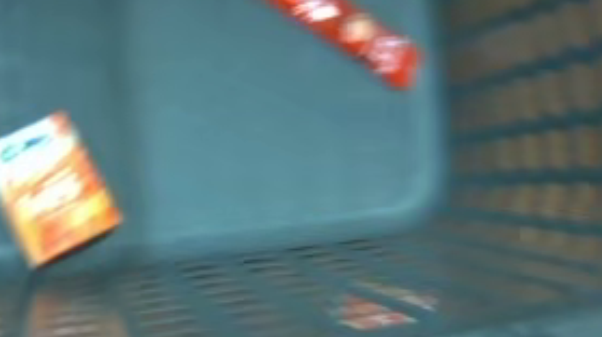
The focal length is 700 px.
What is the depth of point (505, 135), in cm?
44.8
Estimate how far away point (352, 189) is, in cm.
48.9
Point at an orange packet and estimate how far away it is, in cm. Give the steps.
Pixel: (37, 169)
Opposite edges: (17, 132), (79, 246)
Size in the image = √((79 − 17)² + (246 − 132)²) = 130 px
True size ≈ 7.3 cm
Distance from the camera = focal length × true size / size in the image = 700 × 7.3 / 130 = 39.3 cm
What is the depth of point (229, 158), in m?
0.462
